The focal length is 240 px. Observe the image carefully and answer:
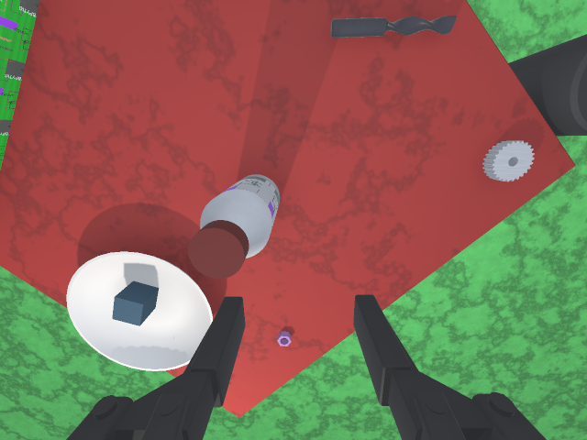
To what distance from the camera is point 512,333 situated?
4.618 ft

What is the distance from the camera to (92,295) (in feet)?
0.91

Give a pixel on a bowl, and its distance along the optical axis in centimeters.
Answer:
[161, 328], 30.7 centimeters

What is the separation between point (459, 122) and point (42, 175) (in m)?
0.43

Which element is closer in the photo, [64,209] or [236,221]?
[236,221]

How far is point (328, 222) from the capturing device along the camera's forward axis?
0.26 m

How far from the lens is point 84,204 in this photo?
0.26m

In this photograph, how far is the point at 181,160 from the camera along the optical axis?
0.24 meters

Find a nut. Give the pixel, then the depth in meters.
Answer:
(284,341), 0.311 meters

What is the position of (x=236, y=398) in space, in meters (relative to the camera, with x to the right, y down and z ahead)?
(-0.085, 0.265, 0.351)

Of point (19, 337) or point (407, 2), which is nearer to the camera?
point (407, 2)

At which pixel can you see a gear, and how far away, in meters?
[508, 160], 0.226 meters

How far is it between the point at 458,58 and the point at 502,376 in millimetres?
2106

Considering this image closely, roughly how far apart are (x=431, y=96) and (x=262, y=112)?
159 millimetres

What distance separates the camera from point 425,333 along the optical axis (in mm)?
1418

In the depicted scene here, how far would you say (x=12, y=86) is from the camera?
0.717 feet

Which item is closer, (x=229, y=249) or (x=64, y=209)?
(x=229, y=249)

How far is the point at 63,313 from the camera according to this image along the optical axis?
4.641ft

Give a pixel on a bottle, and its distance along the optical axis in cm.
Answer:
(236, 221), 13.9 cm

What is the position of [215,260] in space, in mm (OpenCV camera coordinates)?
(-42, 22, 127)

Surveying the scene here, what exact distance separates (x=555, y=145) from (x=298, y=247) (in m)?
0.28

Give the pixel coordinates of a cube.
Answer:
(135, 303)
